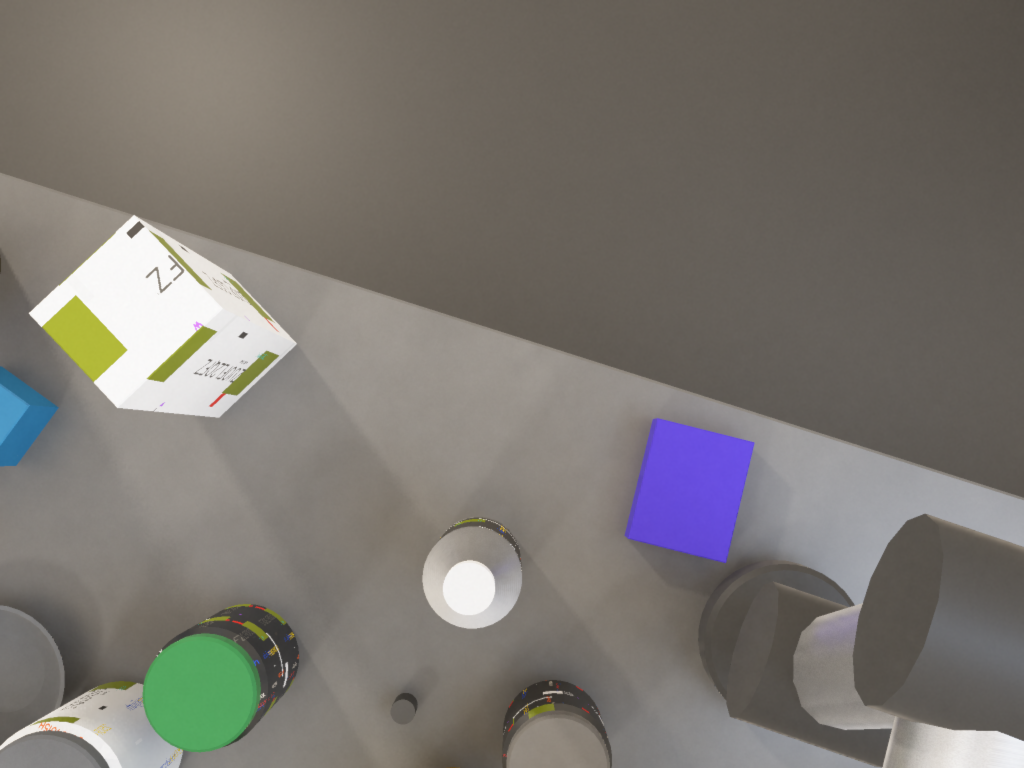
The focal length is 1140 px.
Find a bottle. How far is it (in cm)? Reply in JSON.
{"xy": [473, 573], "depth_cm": 65.9}
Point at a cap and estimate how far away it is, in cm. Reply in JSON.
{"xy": [404, 708], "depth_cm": 80.5}
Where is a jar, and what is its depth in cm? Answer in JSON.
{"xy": [220, 677], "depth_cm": 70.0}
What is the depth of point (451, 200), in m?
1.670
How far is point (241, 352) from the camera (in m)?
0.735
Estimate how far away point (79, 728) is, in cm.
70.1
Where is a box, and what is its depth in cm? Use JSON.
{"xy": [689, 490], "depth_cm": 80.7}
